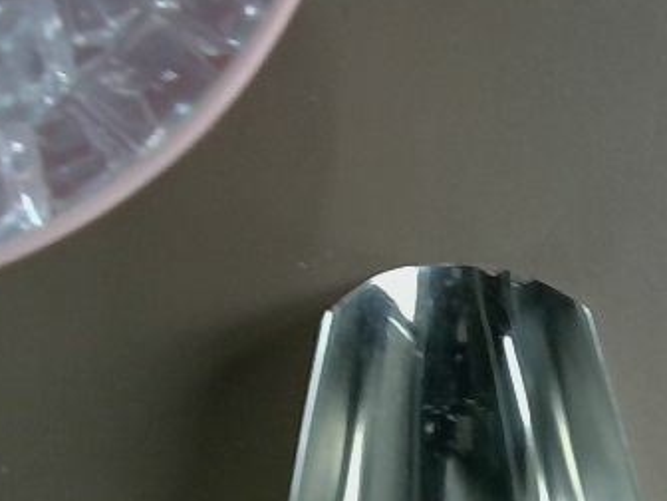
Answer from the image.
Q1. Range to the surface at (491,179)?
A1. 10.5 inches

Q2. Say the depth of the surface at (572,64).
A2. 10.5 inches

Q3. Would you say the surface at (477,179) lies more than 5 inches from where the camera is? (yes/no)
A3. yes

Q4. Distance of the surface at (660,368) relative to the surface at (572,64)?
A4. 3.7 inches

